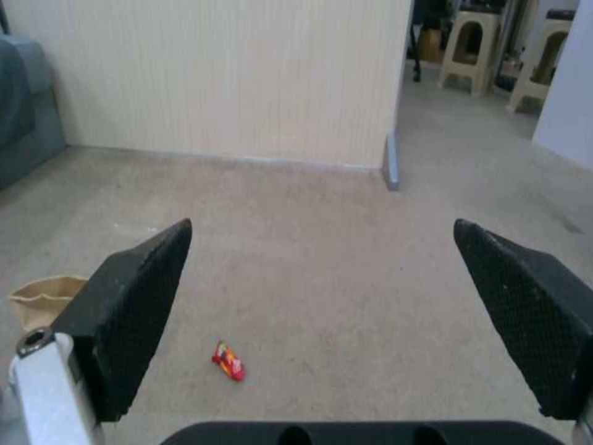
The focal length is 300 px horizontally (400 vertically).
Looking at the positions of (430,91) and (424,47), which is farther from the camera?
(424,47)

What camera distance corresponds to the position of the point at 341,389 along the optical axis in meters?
0.50

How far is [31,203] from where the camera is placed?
2.783 ft

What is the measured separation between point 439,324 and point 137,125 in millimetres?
1114

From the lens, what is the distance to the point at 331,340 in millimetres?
567

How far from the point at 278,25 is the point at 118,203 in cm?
64.4

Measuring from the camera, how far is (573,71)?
4.603 feet

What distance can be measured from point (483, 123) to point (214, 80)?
1552mm

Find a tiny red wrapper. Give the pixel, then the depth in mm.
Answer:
[228, 361], 516 mm

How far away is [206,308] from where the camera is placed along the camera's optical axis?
610 millimetres

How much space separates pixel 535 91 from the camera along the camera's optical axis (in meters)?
1.96

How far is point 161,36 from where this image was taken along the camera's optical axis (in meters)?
1.01

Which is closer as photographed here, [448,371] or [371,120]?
[448,371]

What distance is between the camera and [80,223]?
796 millimetres

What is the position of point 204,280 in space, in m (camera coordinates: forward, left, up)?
(0.672, 0.204, -0.095)

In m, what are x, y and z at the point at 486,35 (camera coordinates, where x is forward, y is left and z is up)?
(2.268, -1.430, 1.058)

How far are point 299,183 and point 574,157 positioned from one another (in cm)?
135.8

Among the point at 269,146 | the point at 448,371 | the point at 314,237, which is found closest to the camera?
the point at 448,371
